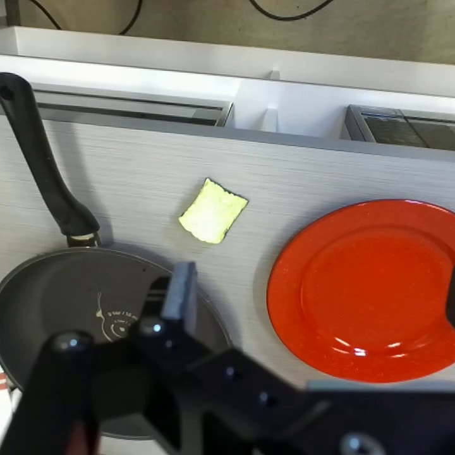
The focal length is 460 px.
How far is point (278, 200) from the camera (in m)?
0.516
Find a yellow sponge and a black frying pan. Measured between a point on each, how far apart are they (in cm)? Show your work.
Yellow sponge: pixel (208, 217), depth ≈ 51.5 cm
Black frying pan: pixel (76, 289), depth ≈ 60.4 cm
Difference in the image plane ≈ 19.9 cm
Depth difference = 60.4 - 51.5 = 8.9 cm
Straight-line distance = √(difference in the image plane² + depth difference²) = √(19.9² + 8.9²) = 21.8 cm
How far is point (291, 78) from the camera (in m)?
1.156
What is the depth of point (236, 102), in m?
0.911
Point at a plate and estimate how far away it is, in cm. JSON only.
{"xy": [360, 277], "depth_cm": 54.4}
